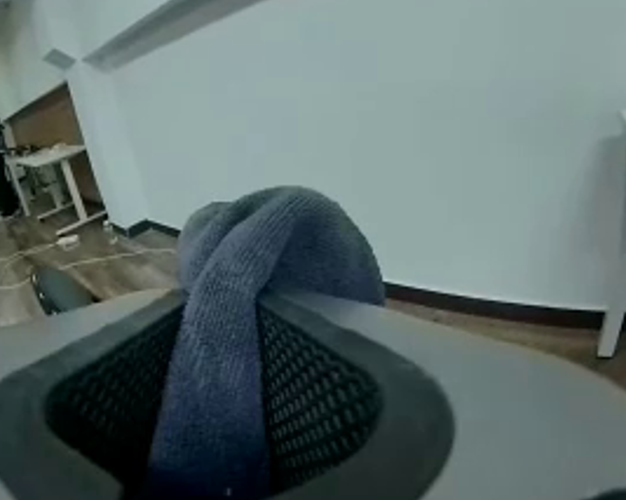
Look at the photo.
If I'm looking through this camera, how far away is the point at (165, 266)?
about 219 cm
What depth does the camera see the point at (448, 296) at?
about 146 cm
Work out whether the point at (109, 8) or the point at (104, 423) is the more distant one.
the point at (109, 8)
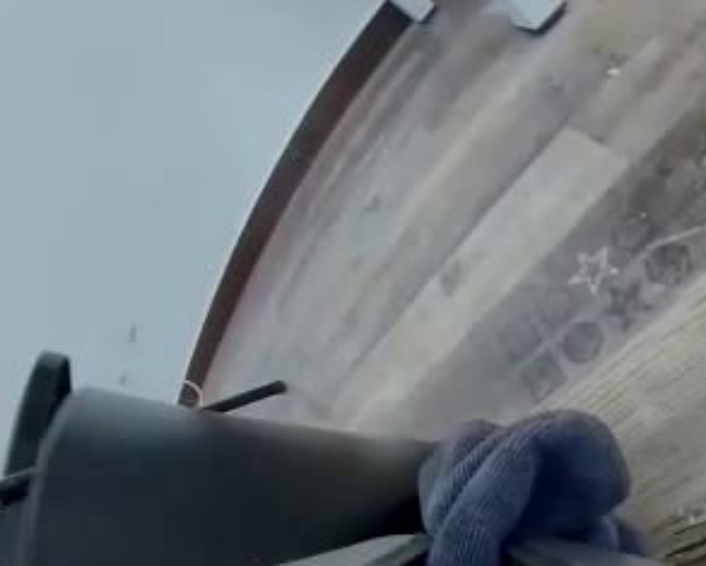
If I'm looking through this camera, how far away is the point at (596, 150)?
about 25 cm
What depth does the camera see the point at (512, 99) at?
about 38 cm
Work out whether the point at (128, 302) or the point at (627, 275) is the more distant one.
the point at (128, 302)
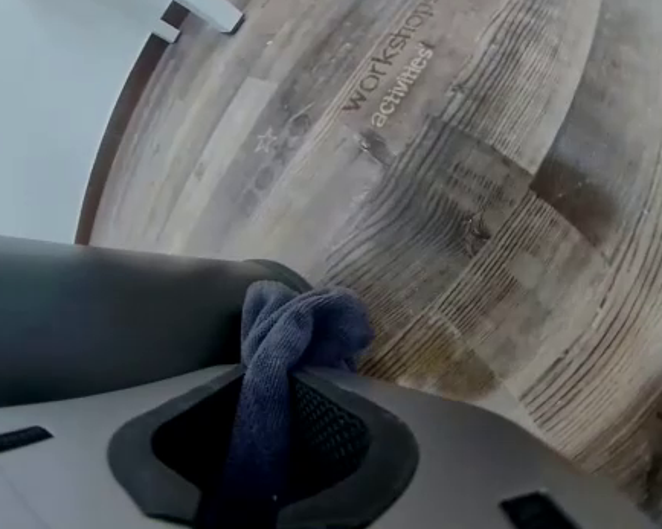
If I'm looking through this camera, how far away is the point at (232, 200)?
about 29 cm
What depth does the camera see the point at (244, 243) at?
about 27 cm
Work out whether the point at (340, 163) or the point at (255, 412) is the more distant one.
the point at (340, 163)
